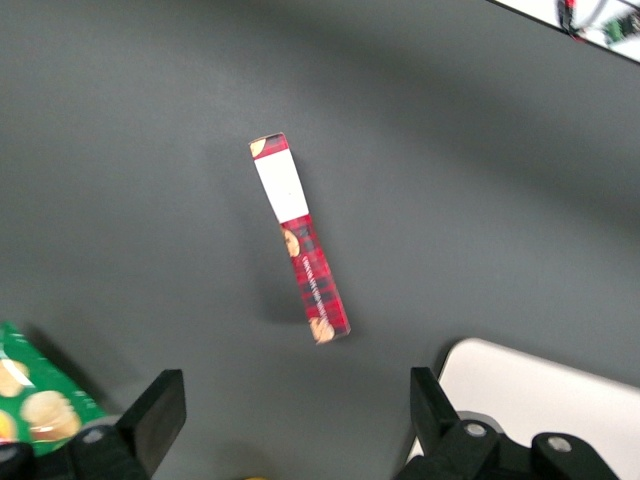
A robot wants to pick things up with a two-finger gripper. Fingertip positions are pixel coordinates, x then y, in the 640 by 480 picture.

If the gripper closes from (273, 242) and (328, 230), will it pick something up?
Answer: Yes

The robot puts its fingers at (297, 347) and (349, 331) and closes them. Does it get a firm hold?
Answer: No

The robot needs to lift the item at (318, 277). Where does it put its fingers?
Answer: [[278, 245], [324, 230]]

